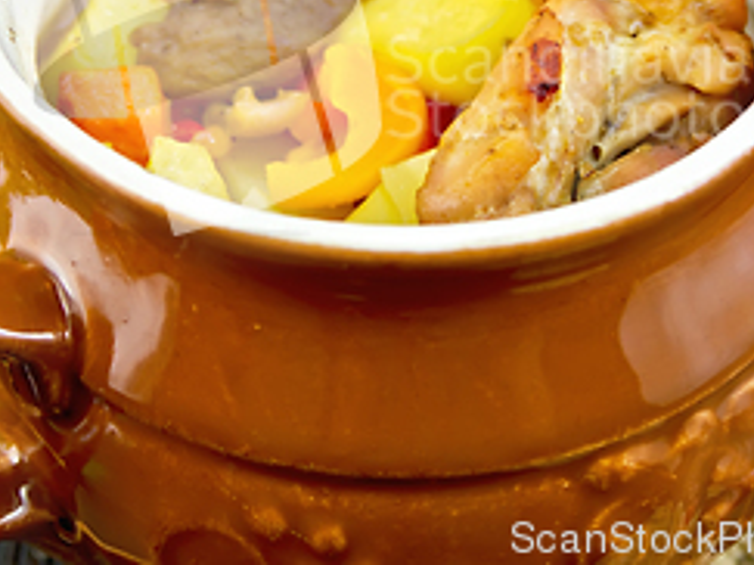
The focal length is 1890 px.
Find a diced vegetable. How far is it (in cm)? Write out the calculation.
Position in the image: (445, 32)
Edge pixels: (367, 26), (516, 35)
Size in the image = √((516 - 367)² + (35 - 26)²) = 149 px
Physical size ≈ 2.4 cm
Depth = focal length × physical size / size in the image = 1890 × 2.4 / 149 = 30.4 cm
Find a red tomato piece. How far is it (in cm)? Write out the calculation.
Position in the image: (116, 107)
Edge pixels: (60, 79), (166, 131)
Size in the image = √((166 - 60)² + (131 - 79)²) = 118 px
Physical size ≈ 1.8 cm
Depth = focal length × physical size / size in the image = 1890 × 1.8 / 118 = 28.8 cm
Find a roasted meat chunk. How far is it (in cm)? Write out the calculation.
Position in the image: (594, 94)
Edge pixels: (420, 203), (746, 4)
Size in the image = √((746 - 420)² + (203 - 4)²) = 382 px
Physical size ≈ 5.7 cm
Depth = focal length × physical size / size in the image = 1890 × 5.7 / 382 = 28.2 cm
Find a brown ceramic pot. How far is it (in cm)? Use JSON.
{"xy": [324, 315], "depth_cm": 24.9}
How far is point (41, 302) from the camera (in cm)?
25.8
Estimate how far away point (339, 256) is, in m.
0.238
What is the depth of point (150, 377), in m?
0.256
